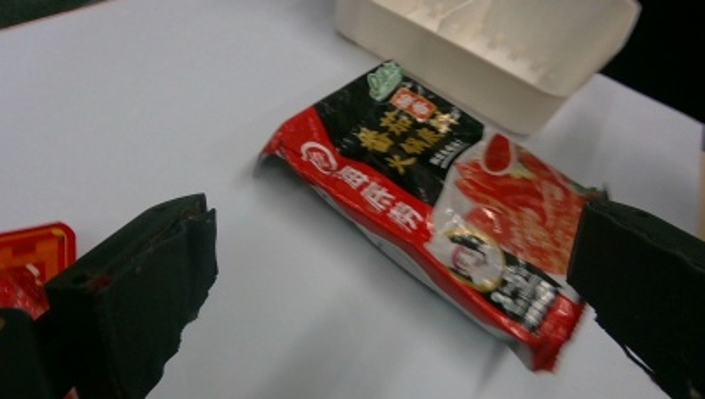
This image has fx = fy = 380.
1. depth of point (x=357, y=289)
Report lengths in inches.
approximately 8.2 in
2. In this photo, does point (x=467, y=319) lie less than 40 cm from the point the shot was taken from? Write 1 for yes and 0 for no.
1
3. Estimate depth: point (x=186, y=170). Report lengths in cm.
approximately 23.3 cm
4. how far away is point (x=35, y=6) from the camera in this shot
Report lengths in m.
approximately 1.294 m
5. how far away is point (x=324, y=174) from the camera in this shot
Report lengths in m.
approximately 0.222 m
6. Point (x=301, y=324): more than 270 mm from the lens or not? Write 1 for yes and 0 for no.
0
